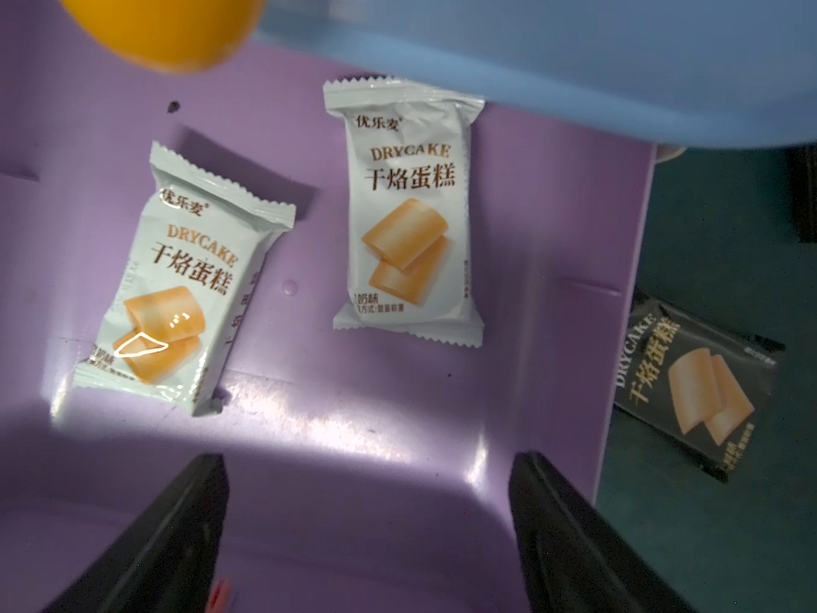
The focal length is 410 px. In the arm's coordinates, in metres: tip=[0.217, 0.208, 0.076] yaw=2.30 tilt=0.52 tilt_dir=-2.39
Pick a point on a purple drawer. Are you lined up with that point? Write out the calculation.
Purple drawer: pixel (369, 431)
Where the gripper would land: (365, 403)
Error right in the picture ≈ 0.001 m
Error up in the picture ≈ -0.011 m
Picture right, in the arm's axes = (cos(yaw), sin(yaw)) = (cos(2.30), sin(2.30)) = (-0.666, 0.746)
Picture up, in the arm's axes = (-sin(yaw), cos(yaw)) = (-0.746, -0.666)
Move = error right × picture right + error up × picture up = 0.001 × (-0.666, 0.746) + (-0.011) × (-0.746, -0.666) = (0.008, 0.008) m
Goal = tip + move = (0.217, 0.208) + (0.008, 0.008) = (0.225, 0.216) m
Distance to move = √(0.008² + 0.008²) = 0.011 m
Lined up (within 0.02 m)? 0.011 < 0.02, so yes
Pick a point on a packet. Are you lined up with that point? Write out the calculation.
Packet: pixel (208, 230)
Where the gripper would land: (365, 403)
Error right in the picture ≈ -0.057 m
Error up in the picture ≈ 0.062 m
Picture right, in the arm's axes = (cos(yaw), sin(yaw)) = (cos(2.30), sin(2.30)) = (-0.666, 0.746)
Picture up, in the arm's axes = (-sin(yaw), cos(yaw)) = (-0.746, -0.666)
Move = error right × picture right + error up × picture up = -0.057 × (-0.666, 0.746) + 0.062 × (-0.746, -0.666) = (-0.008, -0.084) m
Goal = tip + move = (0.217, 0.208) + (-0.008, -0.084) = (0.209, 0.124) m
Distance to move = √((-0.008)² + (-0.084)²) = 0.084 m
Lined up (within 0.02 m)? 0.084 ≥ 0.02, so no
